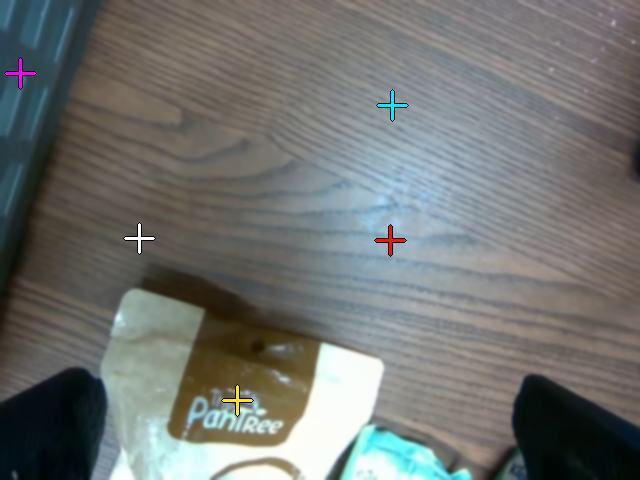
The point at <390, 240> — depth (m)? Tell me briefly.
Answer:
Close to 0.259 m.
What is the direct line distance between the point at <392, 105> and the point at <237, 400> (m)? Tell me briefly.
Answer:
0.184 m
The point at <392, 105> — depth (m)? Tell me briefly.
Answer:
Maybe 0.251 m.
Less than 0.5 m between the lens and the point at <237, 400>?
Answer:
yes
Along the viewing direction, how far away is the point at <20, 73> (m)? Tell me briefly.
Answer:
0.164 m.
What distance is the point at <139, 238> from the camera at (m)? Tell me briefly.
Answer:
0.244 m or so.
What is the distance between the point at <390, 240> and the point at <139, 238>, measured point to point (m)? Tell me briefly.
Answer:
Roughly 0.145 m.
